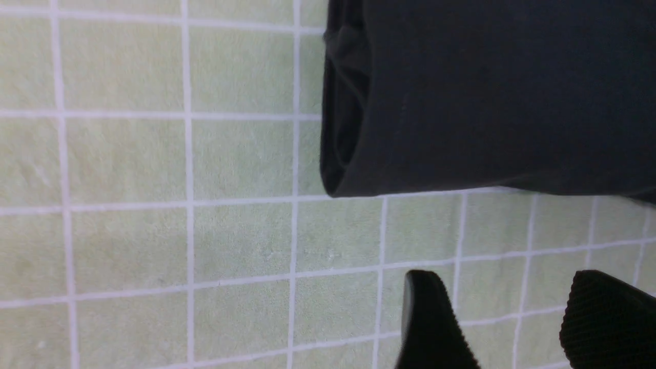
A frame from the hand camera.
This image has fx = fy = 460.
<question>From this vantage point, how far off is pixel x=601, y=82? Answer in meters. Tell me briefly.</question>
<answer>Measured from the camera, pixel x=601, y=82 is 0.241m away.</answer>
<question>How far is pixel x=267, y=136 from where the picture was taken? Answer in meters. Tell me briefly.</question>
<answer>Pixel x=267, y=136 is at a depth of 0.209m.</answer>
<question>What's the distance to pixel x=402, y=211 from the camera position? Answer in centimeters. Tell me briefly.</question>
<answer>In this image, the depth of pixel x=402, y=211 is roughly 23.9cm.</answer>
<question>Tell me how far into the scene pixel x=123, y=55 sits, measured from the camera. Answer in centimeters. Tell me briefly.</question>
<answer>The range from the camera to pixel x=123, y=55 is 18.4cm.</answer>
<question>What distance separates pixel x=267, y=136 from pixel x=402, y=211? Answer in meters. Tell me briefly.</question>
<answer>Taking depth into account, pixel x=267, y=136 and pixel x=402, y=211 are 0.080m apart.</answer>
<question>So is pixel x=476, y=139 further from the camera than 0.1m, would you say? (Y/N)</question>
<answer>Y</answer>
